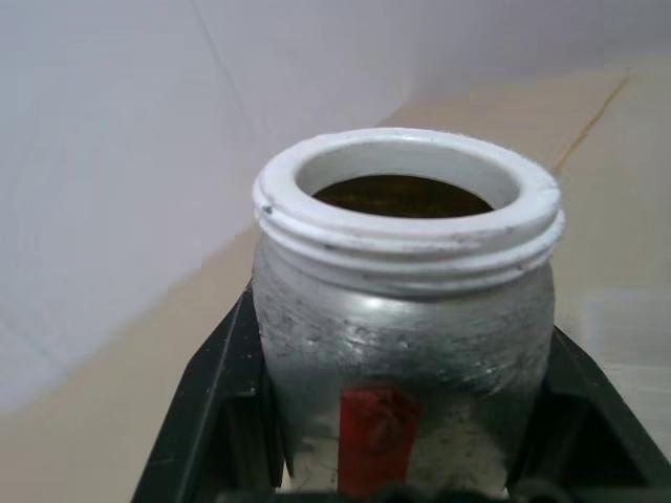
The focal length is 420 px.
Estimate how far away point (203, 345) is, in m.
0.07
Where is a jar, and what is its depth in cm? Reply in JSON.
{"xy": [427, 311], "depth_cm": 5.2}
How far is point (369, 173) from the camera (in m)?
0.07
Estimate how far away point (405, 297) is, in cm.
5.2
